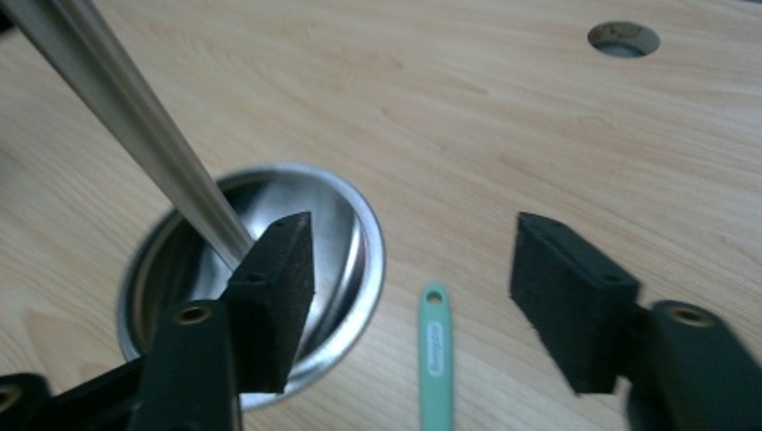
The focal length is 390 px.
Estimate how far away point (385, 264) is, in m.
0.21
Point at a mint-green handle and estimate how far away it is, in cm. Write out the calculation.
Location: (435, 320)
Endpoints: (419, 356), (451, 356)
Apparent size = 451 - 419 = 32 px
Physical size ≈ 1.4 cm
Distance = focal length * physical size / apparent size = 390 * 1.4 / 32 = 17.1 cm
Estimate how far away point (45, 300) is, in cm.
21.9
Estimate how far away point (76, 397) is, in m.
0.06
